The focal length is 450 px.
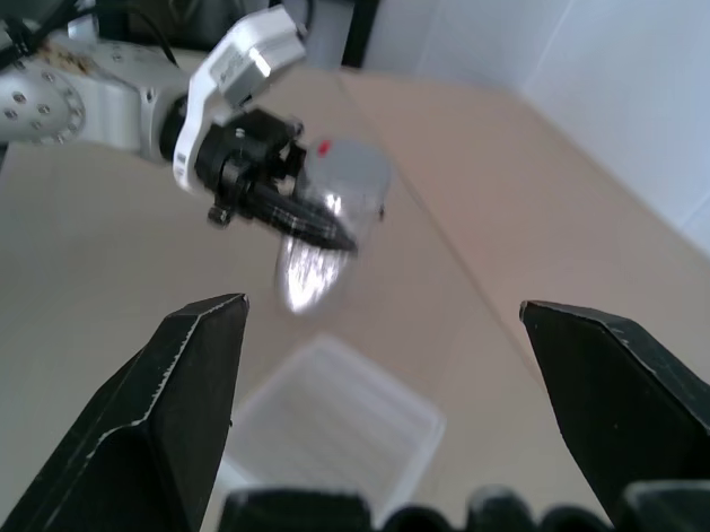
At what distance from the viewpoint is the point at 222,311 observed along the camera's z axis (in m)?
0.086

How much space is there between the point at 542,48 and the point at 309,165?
71.6 centimetres

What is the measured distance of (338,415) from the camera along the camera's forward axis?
29.5 cm

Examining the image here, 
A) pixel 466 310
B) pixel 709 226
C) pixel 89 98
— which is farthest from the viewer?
pixel 709 226

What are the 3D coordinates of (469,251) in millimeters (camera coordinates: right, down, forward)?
(119, -15, 467)

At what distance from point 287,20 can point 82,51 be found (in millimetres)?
126

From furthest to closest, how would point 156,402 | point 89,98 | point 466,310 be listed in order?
point 466,310, point 89,98, point 156,402

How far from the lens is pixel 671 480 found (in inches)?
2.46

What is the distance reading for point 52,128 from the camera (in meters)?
0.261

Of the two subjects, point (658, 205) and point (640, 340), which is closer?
point (640, 340)

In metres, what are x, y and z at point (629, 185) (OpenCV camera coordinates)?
(0.419, -0.122, 0.676)

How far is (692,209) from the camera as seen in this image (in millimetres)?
600

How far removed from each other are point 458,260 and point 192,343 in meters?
0.402

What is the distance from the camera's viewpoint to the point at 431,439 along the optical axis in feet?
0.977

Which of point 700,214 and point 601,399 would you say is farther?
point 700,214

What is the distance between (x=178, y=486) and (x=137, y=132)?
26.4 centimetres

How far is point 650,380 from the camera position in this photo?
0.216 feet

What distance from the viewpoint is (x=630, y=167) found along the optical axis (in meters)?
0.673

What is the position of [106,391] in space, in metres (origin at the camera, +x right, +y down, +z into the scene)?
(-0.035, 0.018, 0.062)

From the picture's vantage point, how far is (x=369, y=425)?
0.295 meters

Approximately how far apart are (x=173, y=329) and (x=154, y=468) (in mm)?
21

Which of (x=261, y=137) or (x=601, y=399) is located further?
(x=261, y=137)

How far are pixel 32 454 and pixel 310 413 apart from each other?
0.511 ft
